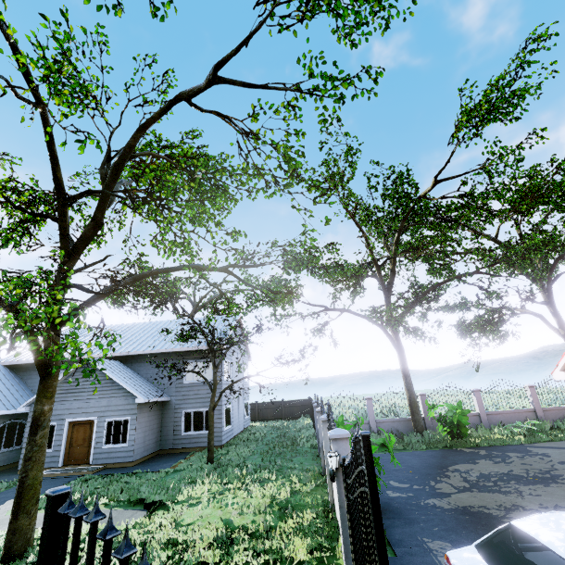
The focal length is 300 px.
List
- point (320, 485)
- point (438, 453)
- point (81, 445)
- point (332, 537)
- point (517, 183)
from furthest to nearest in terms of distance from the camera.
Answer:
point (517, 183)
point (81, 445)
point (438, 453)
point (320, 485)
point (332, 537)

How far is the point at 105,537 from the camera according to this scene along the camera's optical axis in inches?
63.3

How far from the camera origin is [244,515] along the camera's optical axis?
824 cm

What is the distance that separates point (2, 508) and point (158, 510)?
631 cm

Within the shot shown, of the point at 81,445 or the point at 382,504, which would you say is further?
the point at 81,445

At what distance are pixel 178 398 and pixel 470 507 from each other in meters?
16.0

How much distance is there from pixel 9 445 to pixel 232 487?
16.0 m

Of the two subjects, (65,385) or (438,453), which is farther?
(65,385)

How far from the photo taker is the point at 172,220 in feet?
27.1

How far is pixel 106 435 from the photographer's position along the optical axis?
1564 cm

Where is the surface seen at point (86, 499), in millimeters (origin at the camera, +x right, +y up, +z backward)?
(-7086, -7870, -10738)

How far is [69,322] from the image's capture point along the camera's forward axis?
470cm

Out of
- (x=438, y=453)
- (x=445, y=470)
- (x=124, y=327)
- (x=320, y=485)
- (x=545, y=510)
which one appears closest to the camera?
(x=545, y=510)

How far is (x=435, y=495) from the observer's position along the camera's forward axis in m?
9.13

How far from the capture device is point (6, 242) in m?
9.83

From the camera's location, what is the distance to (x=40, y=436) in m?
7.99

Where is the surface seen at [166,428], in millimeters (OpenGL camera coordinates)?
(-7170, -9022, -18298)

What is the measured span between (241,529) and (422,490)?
6.00m

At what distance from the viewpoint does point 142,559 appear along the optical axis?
1.46 m

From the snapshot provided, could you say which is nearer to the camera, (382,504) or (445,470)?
(382,504)

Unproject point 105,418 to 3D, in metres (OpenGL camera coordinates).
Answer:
(-9.47, -7.26, -15.88)

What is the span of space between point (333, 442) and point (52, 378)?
7999 millimetres

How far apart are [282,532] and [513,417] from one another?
17.5 m
